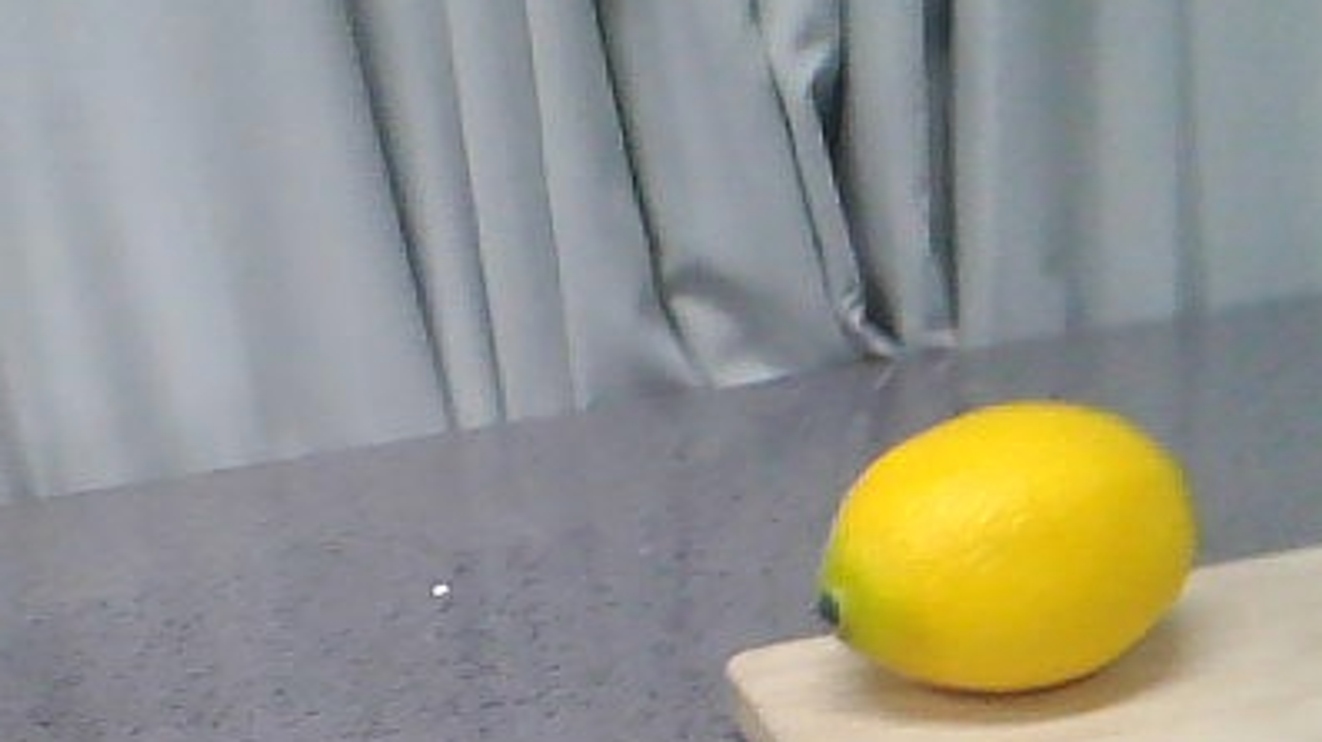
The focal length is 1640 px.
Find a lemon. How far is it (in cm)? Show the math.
Location: (1007, 547)
Edge pixels: (827, 547), (1193, 547)
Size in the image = 1193 - 827 = 366 px
Physical size: about 8.1 cm
Depth = focal length * physical size / size in the image = 1640 * 8.1 / 366 = 36.3 cm
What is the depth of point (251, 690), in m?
0.507
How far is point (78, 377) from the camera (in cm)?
74.4
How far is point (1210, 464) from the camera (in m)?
0.564
